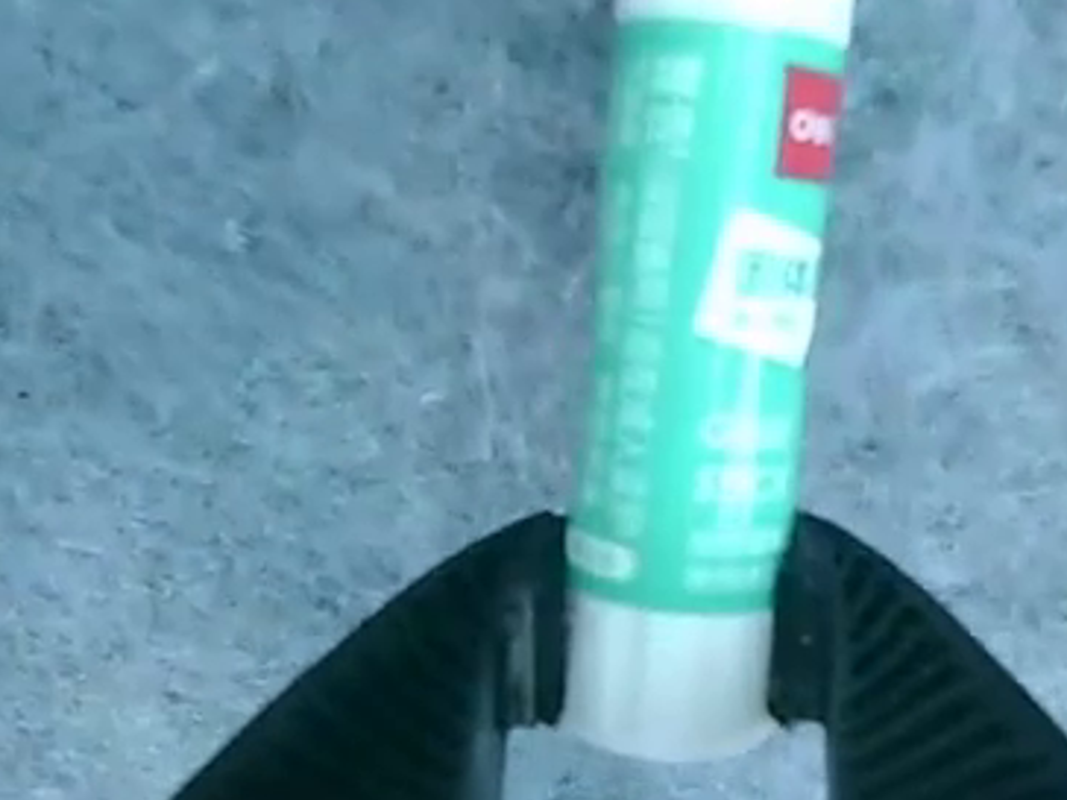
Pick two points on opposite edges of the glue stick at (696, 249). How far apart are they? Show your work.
Physical size ≈ 2.0 cm
Endpoints: (598, 239), (820, 263)
Size in the image = √((820 − 598)² + (263 − 239)²) = 223 px
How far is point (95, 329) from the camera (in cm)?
16.6
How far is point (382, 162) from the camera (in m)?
0.152
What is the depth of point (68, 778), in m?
0.213
